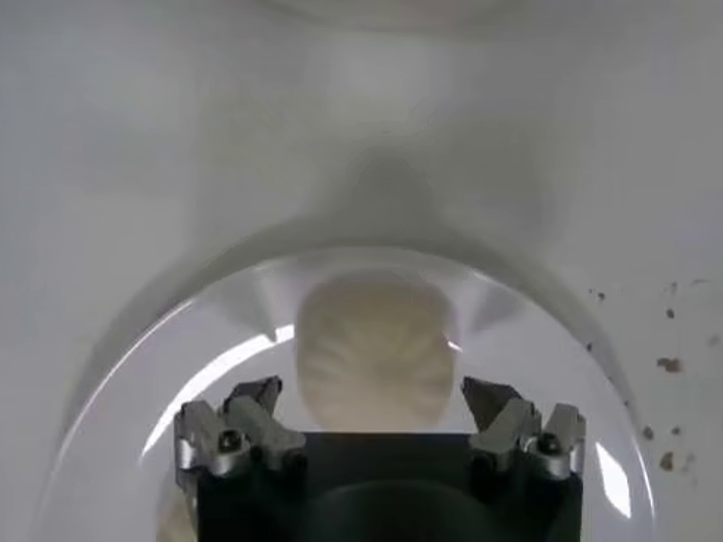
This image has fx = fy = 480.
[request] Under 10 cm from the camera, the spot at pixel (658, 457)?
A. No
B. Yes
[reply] A
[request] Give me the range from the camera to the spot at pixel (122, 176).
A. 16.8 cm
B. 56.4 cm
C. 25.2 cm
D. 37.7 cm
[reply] C
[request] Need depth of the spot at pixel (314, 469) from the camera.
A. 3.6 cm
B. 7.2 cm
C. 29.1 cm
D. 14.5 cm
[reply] D
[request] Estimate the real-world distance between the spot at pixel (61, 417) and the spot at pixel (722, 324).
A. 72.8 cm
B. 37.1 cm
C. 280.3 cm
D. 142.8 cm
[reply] B
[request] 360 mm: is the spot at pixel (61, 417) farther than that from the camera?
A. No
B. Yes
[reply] A
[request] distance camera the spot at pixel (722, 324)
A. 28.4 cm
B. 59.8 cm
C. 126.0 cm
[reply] A
